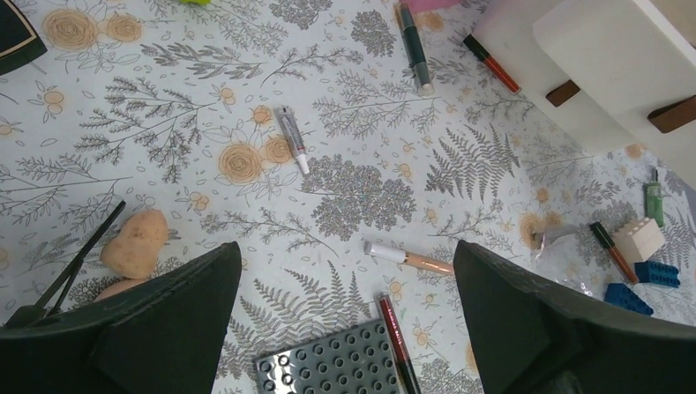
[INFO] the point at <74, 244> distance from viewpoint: 30 cm
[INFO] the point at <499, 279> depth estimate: 10 cm
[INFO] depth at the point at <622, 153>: 59 cm
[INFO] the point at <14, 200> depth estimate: 29 cm
